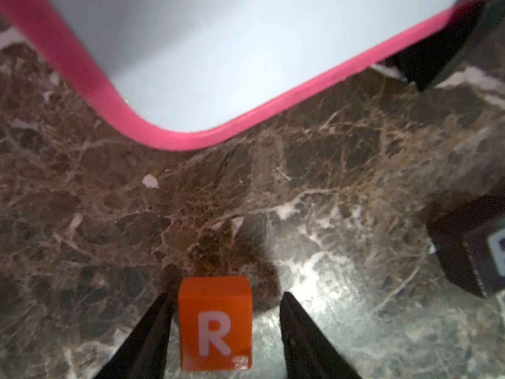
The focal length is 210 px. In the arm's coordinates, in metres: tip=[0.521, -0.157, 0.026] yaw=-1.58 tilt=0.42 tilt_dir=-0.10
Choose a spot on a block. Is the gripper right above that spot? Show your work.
Block: at (216, 300)
Where the gripper would land: (224, 304)
Error right in the picture: about -0.004 m
Error up in the picture: about 0.008 m
Picture right, in the arm's axes = (cos(yaw), sin(yaw)) = (cos(-1.58), sin(-1.58)) = (-0.009, -1.000)
Picture up, in the arm's axes = (-sin(yaw), cos(yaw)) = (1.000, -0.009)
Move = error right * picture right + error up * picture up = -0.004 * (-0.009, -1.000) + 0.008 * (1.000, -0.009) = (0.008, 0.004) m
New position = tip + move = (0.521, -0.157) + (0.008, 0.004) = (0.529, -0.153) m
Length of the move = sqrt(0.008^2 + 0.004^2) = 0.009 m
Lined up (within 0.02 m)? 0.009 < 0.02, so yes
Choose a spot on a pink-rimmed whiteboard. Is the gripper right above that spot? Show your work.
Pink-rimmed whiteboard: at (184, 81)
Where the gripper would land: (224, 304)
Error right in the picture: about -0.012 m
Error up in the picture: about 0.074 m
Picture right, in the arm's axes = (cos(yaw), sin(yaw)) = (cos(-1.58), sin(-1.58)) = (-0.009, -1.000)
Picture up, in the arm's axes = (-sin(yaw), cos(yaw)) = (1.000, -0.009)
Move = error right * picture right + error up * picture up = -0.012 * (-0.009, -1.000) + 0.074 * (1.000, -0.009) = (0.074, 0.011) m
New position = tip + move = (0.521, -0.157) + (0.074, 0.011) = (0.595, -0.146) m
Length of the move = sqrt(0.074^2 + 0.011^2) = 0.075 m
Lined up (within 0.02 m)? 0.075 >= 0.02, so no
